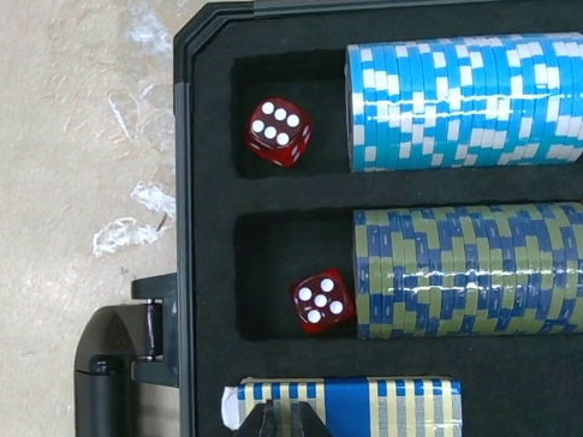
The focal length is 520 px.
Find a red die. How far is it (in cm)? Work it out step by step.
Position in the image: (279, 129)
Edge pixels: (265, 159), (292, 104)
Span in the image = sqrt((292 - 265)^2 + (159 - 104)^2) = 61 px
Real span ≈ 2.0 cm
Depth = focal length * real span / span in the image = 520 * 2.0 / 61 = 17.0 cm
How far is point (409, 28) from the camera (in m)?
0.16
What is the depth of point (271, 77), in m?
0.18
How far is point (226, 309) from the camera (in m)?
0.17
